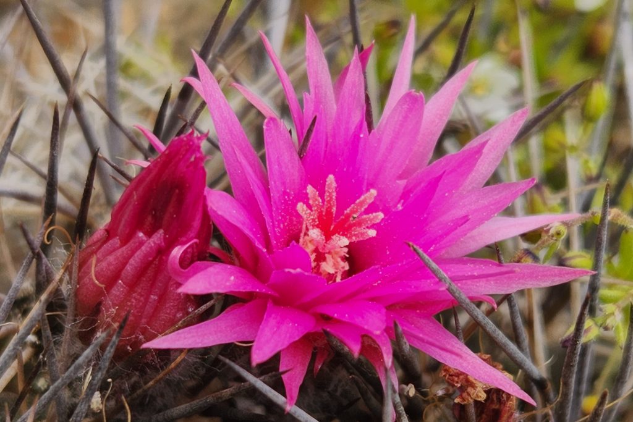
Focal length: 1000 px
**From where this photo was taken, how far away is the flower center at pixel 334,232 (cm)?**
roughly 10.2 cm

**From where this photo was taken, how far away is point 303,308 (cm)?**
roughly 9.5 cm

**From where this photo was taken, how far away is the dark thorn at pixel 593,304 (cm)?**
roughly 10.7 cm

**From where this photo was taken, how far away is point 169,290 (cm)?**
roughly 9.6 cm

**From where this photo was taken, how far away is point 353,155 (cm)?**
roughly 10.0 cm

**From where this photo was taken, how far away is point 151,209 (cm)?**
roughly 9.6 cm

